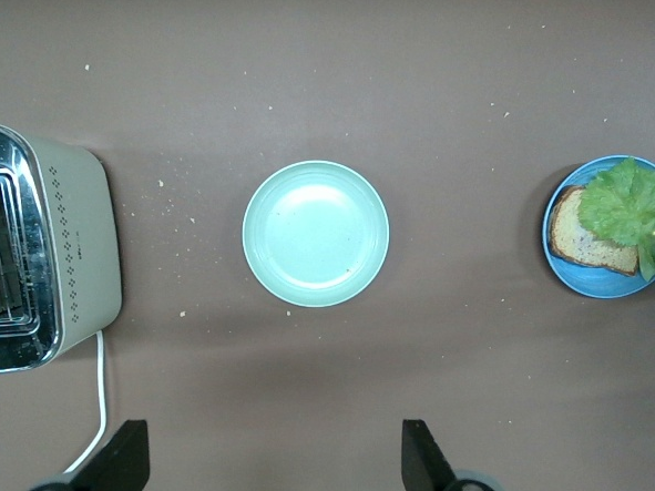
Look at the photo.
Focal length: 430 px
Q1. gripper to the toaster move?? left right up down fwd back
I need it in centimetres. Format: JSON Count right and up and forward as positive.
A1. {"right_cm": -25.8, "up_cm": 3.9, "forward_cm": 26.0}

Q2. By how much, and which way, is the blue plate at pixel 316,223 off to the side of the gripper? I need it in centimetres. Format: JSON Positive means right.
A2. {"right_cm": 2.7}

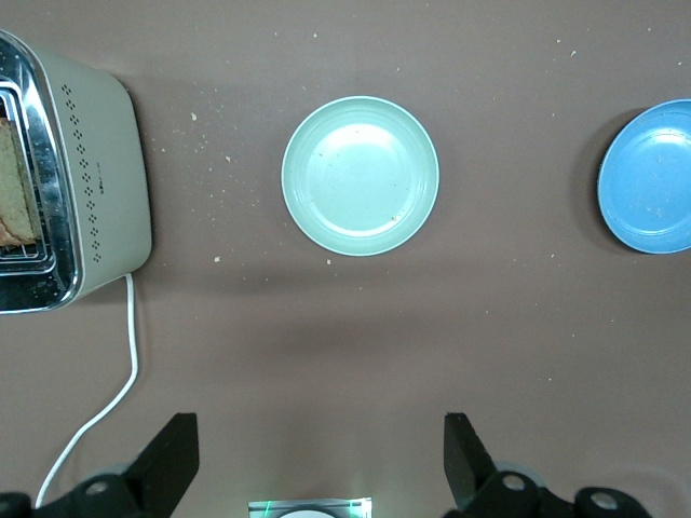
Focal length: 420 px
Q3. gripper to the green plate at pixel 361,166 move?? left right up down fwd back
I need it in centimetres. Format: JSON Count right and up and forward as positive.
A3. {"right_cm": 2.5, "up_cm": 15.4, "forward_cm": 39.3}

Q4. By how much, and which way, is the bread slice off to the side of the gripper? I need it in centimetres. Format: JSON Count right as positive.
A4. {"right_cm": -27.8}

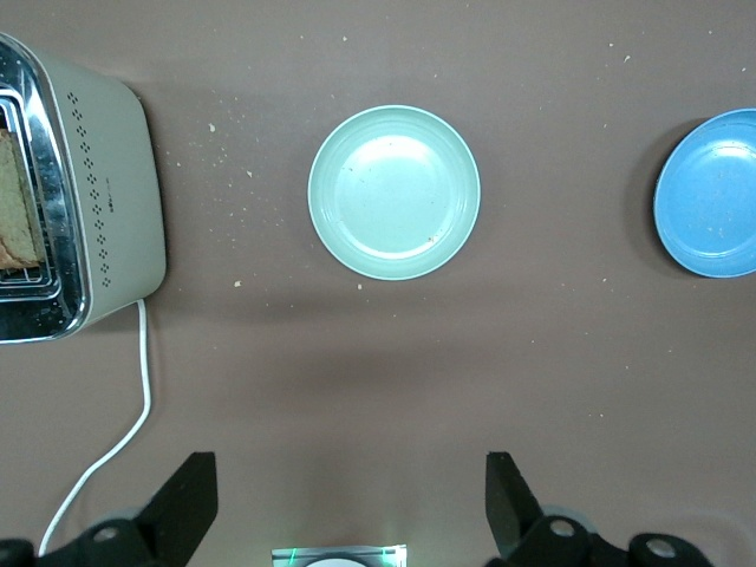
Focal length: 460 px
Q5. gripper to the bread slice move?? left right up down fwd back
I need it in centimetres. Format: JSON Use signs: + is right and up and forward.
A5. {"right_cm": -27.8, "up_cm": 7.2, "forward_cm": 20.2}

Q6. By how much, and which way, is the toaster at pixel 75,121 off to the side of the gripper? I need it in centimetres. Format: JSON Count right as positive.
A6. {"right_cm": -24.6}

